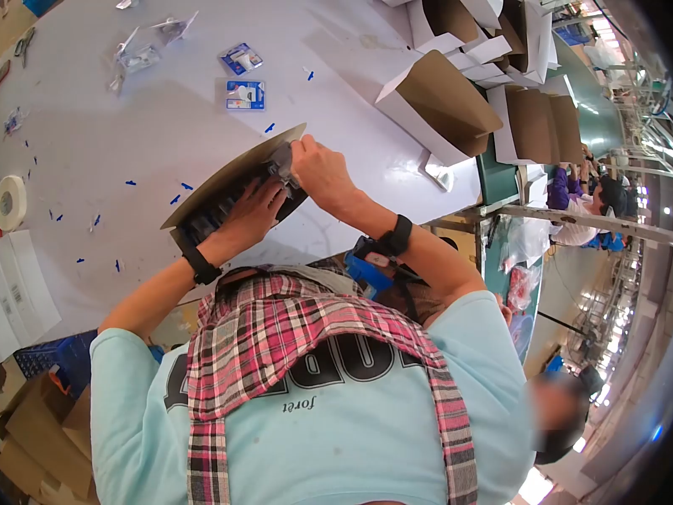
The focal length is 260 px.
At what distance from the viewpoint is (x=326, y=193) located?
1.128ft

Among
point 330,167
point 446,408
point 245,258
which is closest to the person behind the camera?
point 446,408

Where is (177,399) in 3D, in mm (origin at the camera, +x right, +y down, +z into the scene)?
(-126, 124, 157)

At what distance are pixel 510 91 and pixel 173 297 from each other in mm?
1132

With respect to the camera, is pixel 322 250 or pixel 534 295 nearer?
pixel 322 250

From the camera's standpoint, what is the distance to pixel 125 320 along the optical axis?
0.257 m

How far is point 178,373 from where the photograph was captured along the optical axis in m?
0.183

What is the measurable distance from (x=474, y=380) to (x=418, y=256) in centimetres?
19.4

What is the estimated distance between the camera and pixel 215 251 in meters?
0.356

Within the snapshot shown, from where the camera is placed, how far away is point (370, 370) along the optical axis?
0.196 m

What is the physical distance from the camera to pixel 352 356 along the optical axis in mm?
207

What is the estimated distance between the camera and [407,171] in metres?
0.680

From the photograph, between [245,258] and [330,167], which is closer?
[330,167]

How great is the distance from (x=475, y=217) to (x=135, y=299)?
3.258 feet

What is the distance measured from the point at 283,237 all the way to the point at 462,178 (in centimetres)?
59.7

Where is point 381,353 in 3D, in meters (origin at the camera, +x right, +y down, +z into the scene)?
(0.038, 0.084, 0.202)

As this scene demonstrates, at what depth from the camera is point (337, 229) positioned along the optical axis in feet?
2.061

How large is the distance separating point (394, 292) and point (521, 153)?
0.698 m

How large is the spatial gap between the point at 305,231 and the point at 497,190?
2.472ft

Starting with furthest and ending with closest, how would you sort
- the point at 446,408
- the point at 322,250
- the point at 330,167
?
the point at 322,250, the point at 330,167, the point at 446,408

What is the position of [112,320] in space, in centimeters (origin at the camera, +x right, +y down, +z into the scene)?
(-30.2, 9.9, 24.7)

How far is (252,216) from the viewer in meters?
0.398
